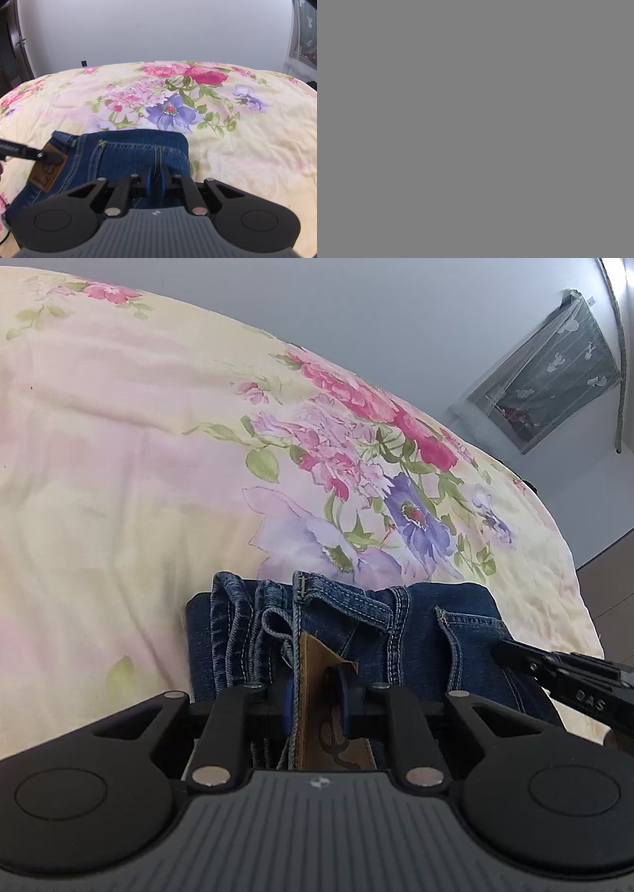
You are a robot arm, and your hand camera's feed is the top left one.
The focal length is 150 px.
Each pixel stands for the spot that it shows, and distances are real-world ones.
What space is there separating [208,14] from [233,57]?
1.778ft

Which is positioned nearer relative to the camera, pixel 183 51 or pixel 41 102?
pixel 41 102

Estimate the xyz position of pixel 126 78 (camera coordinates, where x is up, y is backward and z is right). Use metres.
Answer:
(0.162, -0.414, -0.091)

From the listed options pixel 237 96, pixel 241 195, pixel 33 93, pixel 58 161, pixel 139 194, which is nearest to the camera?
pixel 241 195

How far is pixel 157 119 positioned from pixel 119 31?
161.2cm

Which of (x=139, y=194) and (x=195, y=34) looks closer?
(x=139, y=194)

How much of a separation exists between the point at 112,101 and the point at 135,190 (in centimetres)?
28.7

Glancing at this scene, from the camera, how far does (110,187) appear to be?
82mm

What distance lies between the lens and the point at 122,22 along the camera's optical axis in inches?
50.03

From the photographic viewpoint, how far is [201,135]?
25.4 centimetres

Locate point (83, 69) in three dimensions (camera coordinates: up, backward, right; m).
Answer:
(0.284, -0.564, -0.333)

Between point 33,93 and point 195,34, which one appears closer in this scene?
point 33,93

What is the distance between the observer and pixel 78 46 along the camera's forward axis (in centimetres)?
155.0

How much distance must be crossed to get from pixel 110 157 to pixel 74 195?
0.337 feet

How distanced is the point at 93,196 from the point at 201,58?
1663 mm

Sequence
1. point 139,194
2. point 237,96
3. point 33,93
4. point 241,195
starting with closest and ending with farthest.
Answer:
point 241,195 < point 139,194 < point 237,96 < point 33,93

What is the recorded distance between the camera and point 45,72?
1918 mm

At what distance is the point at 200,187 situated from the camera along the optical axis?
0.280 feet

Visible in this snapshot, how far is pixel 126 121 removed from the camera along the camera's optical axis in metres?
0.285

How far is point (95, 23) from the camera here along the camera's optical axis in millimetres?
1300

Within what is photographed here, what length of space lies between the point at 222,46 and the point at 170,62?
1.212 m

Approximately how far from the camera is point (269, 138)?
0.225 meters

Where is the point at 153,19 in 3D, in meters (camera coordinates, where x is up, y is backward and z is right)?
(1.173, -1.209, -0.037)
